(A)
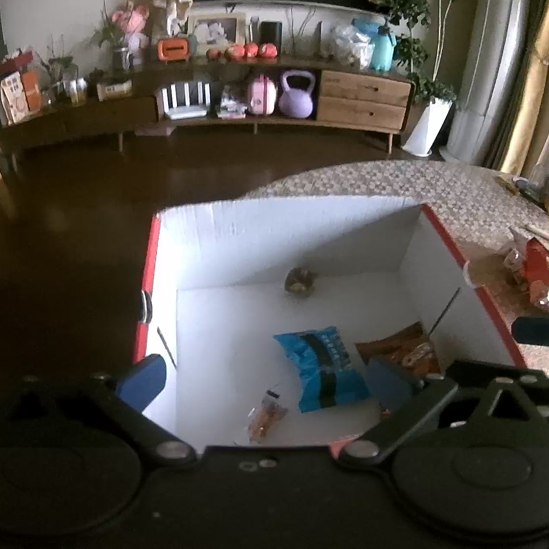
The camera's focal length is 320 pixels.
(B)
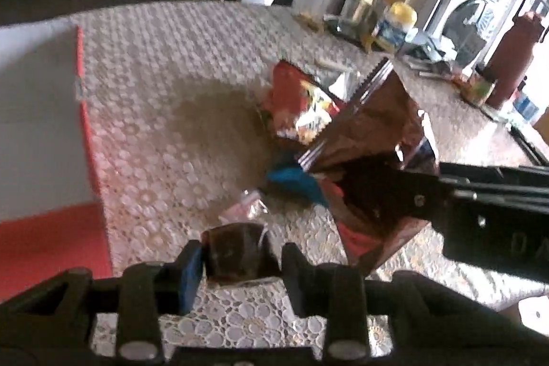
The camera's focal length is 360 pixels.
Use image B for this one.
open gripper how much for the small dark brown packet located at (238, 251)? Roughly 0.026 m.
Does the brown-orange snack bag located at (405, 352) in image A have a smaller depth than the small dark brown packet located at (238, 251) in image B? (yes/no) No.
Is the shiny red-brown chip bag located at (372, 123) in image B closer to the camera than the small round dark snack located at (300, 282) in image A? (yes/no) Yes.
